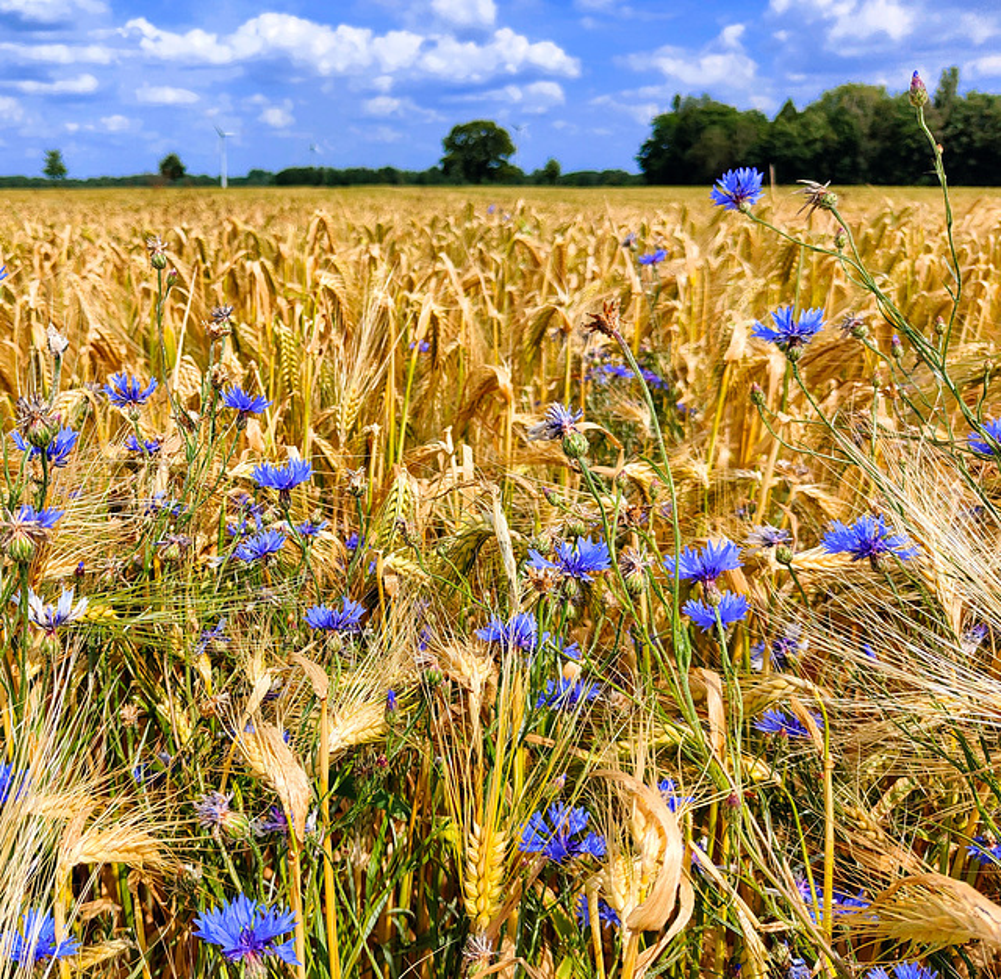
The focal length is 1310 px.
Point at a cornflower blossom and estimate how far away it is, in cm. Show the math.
Location: (247, 932)
Endpoints: (196, 918), (294, 948)
Size in the image = √((294 − 196)² + (948 − 918)²) = 102 px
Physical size ≈ 3.8 cm
Distance = focal length × physical size ÷ size in the image = 1310 × 3.8 ÷ 102 = 48.8 cm
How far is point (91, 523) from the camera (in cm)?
49.3
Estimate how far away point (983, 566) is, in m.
0.49
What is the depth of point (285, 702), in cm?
49.0
